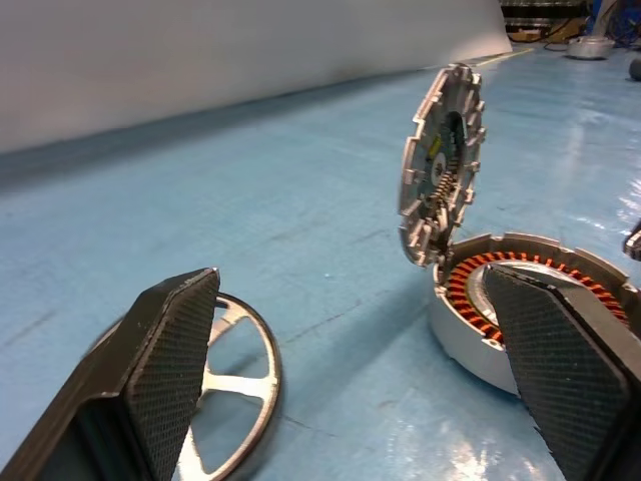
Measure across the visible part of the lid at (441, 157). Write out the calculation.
Physical size ≈ 8.9 cm
Endpoints: (421, 264), (459, 64)
Apparent size = sqrt((459 - 421)^2 + (264 - 64)^2) = 204 px
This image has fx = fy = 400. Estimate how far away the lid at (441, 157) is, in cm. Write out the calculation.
Distance = focal length * physical size / apparent size = 400 * 8.9 / 204 = 17.5 cm
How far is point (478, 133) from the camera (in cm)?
20.8
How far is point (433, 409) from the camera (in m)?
0.169
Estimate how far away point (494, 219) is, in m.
0.309
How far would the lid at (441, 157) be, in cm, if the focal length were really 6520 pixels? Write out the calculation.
Distance = focal length * physical size / apparent size = 6520 * 8.9 / 204 = 284.5 cm
